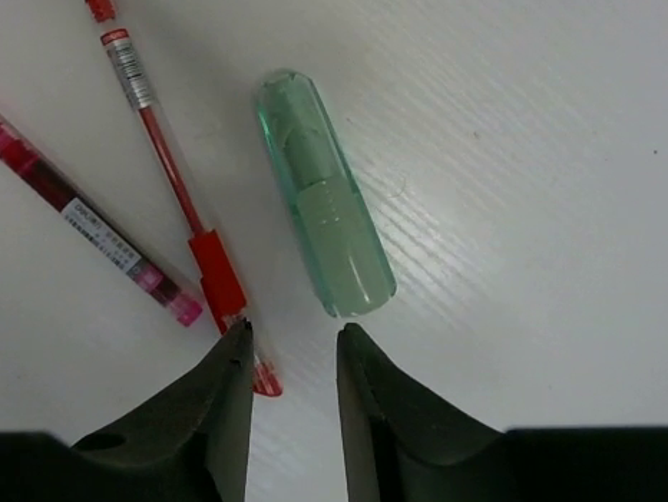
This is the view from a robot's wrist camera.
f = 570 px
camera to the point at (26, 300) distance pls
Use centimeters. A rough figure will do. 20 centimeters
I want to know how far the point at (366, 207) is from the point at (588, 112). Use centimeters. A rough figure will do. 9 centimeters
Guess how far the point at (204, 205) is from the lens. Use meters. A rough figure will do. 0.20 meters
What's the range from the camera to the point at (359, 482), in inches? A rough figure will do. 4 inches
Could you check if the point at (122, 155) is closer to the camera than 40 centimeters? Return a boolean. true
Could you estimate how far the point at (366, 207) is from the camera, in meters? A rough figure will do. 0.19 meters
